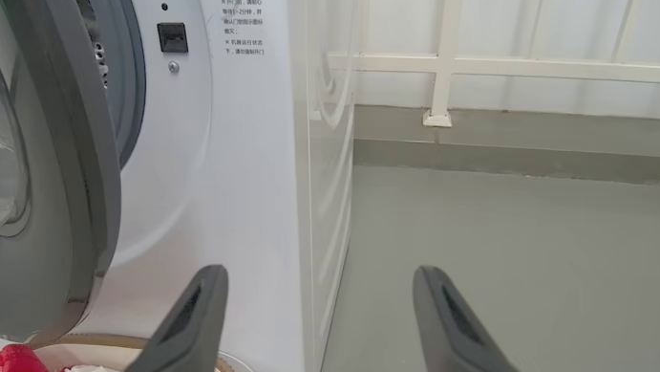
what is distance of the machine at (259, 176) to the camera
about 40.8 centimetres
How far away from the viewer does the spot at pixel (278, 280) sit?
about 46.1 centimetres
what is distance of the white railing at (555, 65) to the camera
about 125.3 centimetres
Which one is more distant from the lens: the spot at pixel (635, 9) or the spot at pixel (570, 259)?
the spot at pixel (635, 9)
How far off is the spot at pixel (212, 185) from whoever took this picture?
about 41.9 centimetres
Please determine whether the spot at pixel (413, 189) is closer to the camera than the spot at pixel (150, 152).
no
